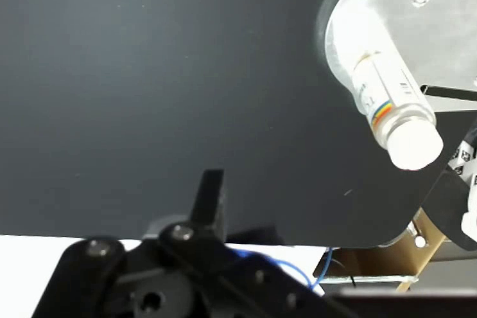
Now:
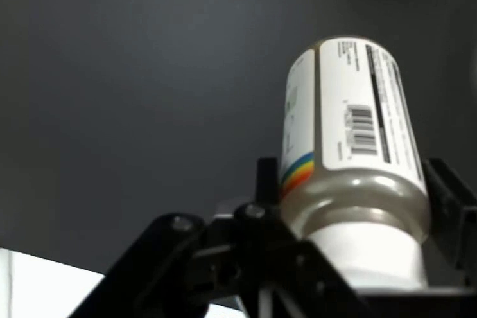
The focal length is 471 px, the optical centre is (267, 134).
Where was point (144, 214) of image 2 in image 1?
[88, 188]
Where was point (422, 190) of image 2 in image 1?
moved
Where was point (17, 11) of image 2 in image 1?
out of view
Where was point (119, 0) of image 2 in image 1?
[24, 36]
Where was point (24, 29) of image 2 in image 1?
out of view
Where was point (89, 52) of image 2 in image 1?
[10, 78]
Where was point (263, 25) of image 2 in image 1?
[148, 38]
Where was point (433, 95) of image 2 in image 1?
[290, 67]
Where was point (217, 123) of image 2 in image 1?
[130, 113]
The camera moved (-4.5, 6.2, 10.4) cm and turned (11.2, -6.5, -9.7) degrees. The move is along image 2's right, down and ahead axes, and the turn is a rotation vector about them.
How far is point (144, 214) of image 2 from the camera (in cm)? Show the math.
Match in image 1: (88, 188)
Lens distortion: small
Corrected for the turn = (88, 188) rotated by (-11.2, 6.5, 9.7) degrees = (127, 253)
Parallax in y = 253 - 214 = 39 px
Pixels from centre = 253 - 134 = 119 px
Depth = (focal length * move down - pixels from centre * move ahead) / parallax = (471 * 6.2 - 119 * 10.4) / 39 = (2920.2 - 1237.6) / 39 = 1682.6 / 39 = 43.1 cm
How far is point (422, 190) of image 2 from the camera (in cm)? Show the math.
Match in image 1: it moved, so can't triangulate
Depth: about 13.8 cm
